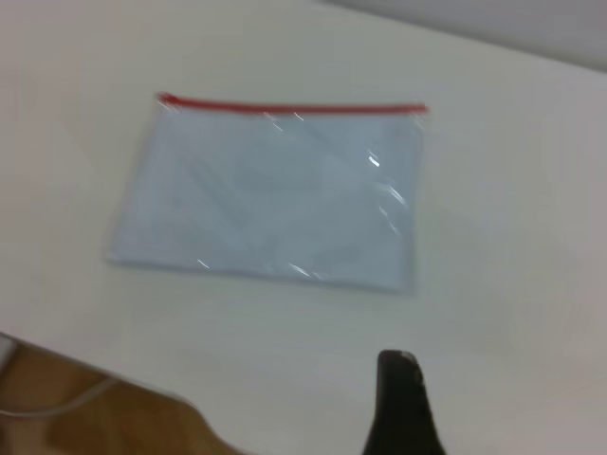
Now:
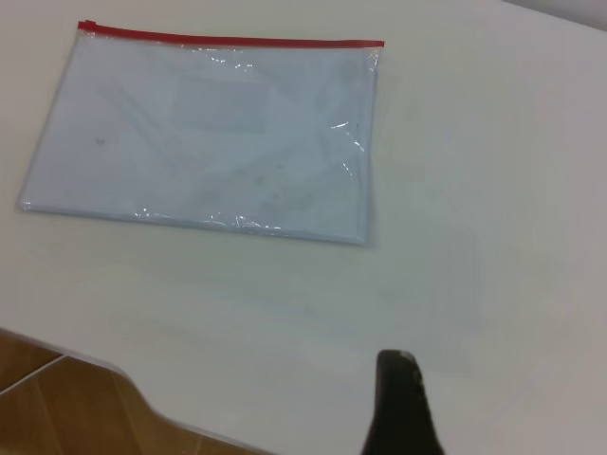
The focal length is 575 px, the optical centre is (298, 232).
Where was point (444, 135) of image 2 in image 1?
[481, 194]
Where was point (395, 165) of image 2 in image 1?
[434, 222]
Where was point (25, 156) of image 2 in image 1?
[114, 213]
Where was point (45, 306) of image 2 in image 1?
[130, 344]
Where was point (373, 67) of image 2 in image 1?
[417, 129]
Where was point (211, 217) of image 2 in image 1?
[269, 268]
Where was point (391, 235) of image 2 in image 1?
[429, 288]
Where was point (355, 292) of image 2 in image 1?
[395, 340]
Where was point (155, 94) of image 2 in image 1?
[223, 157]
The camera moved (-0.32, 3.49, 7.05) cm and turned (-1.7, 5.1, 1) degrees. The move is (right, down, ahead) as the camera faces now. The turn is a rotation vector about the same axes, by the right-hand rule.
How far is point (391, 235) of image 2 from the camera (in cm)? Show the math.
In image 1: (429, 288)
Lens distortion: small
With the camera's turn undone = (429, 288) rotated by (1.7, -5.1, -1) degrees = (377, 268)
Parallax in y = 268 - 235 = 33 px
Pixels from centre = 268 - 232 = 36 px
Depth = (focal length · move down - pixels from centre · move ahead) / parallax = (575 · 3.49 - 36 · 7.05) / 33 = (2006.75 - 253.8) / 33 = 1752.95 / 33 = 53.1 cm
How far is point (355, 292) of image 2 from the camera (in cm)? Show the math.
In image 1: (395, 340)
Lens distortion: small
With the camera's turn undone = (395, 340) rotated by (1.7, -5.1, -1) degrees = (344, 320)
Parallax in y = 320 - 292 = 28 px
Pixels from centre = 320 - 232 = 88 px
Depth = (focal length · move down - pixels from centre · move ahead) / parallax = (575 · 3.49 - 88 · 7.05) / 28 = (2006.75 - 620.4) / 28 = 1386.35 / 28 = 49.5 cm
